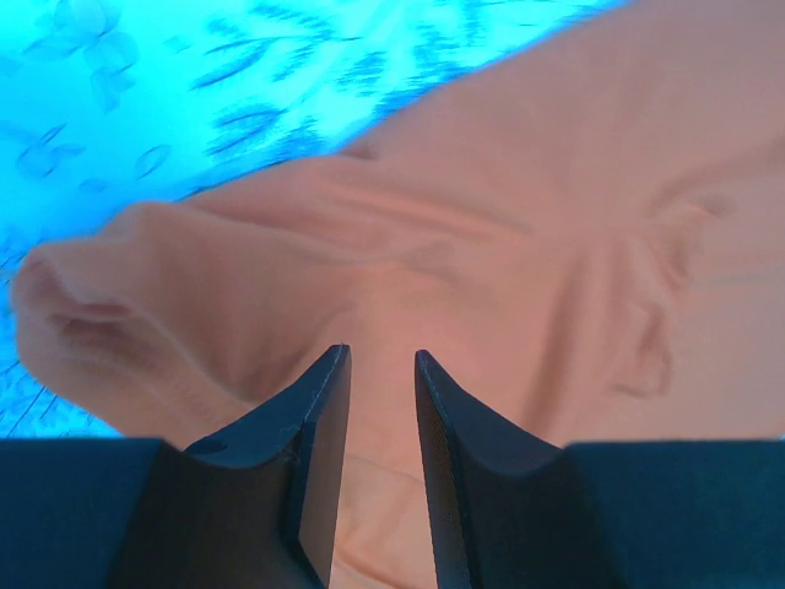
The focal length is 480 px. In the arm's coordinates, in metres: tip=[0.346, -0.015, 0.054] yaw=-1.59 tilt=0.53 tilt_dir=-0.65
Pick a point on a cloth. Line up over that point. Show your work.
Cloth: pixel (562, 223)
Going straight down, the gripper lands at: (345, 302)
Error right in the picture ≈ 0.095 m
Error up in the picture ≈ 0.022 m
Picture right, in the arm's axes = (cos(yaw), sin(yaw)) = (cos(-1.59), sin(-1.59)) = (-0.019, -1.000)
Picture up, in the arm's axes = (-sin(yaw), cos(yaw)) = (1.000, -0.019)
Move = error right × picture right + error up × picture up = 0.095 × (-0.019, -1.000) + 0.022 × (1.000, -0.019) = (0.020, -0.095) m
Target = tip + move = (0.346, -0.015) + (0.020, -0.095) = (0.366, -0.110) m
Length of the move = √(0.020² + (-0.095)²) = 0.097 m
Lined up already (within 0.02 m)? 0.097 ≥ 0.02, so no
